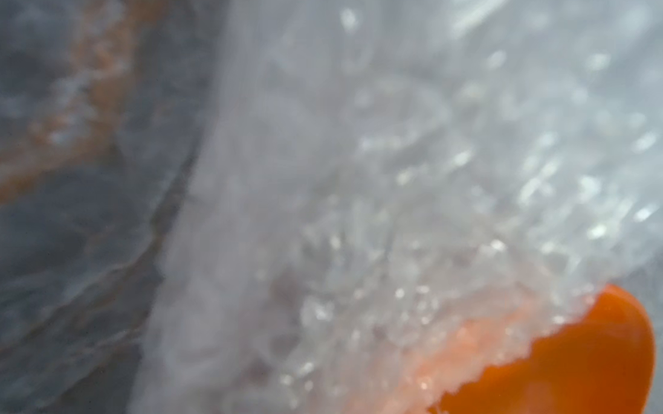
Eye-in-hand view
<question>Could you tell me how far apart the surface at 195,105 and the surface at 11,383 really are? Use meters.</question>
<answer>Around 0.05 meters.</answer>
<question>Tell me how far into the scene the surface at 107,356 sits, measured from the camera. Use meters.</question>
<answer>Around 0.07 meters.</answer>
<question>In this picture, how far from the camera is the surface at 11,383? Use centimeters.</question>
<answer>Around 6 centimeters.</answer>
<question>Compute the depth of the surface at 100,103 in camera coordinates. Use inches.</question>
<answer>Around 2 inches.</answer>
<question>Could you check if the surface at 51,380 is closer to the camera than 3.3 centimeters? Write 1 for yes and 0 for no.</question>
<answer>0</answer>
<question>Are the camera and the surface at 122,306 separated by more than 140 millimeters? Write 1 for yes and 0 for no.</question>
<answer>0</answer>
